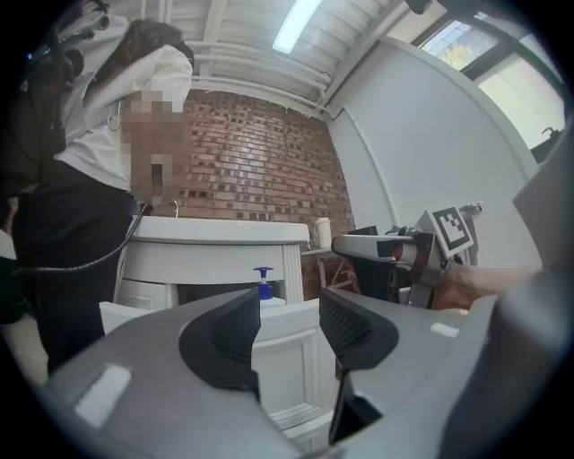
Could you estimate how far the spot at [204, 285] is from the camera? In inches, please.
Roughly 11.2 inches.
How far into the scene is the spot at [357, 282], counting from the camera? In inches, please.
Roughly 7.1 inches.
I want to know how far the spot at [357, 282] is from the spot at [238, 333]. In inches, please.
Roughly 6.9 inches.
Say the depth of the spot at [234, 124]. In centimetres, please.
Roughly 94.5 centimetres.
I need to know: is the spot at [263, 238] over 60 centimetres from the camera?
No.
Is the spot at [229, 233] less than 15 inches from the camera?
Yes.
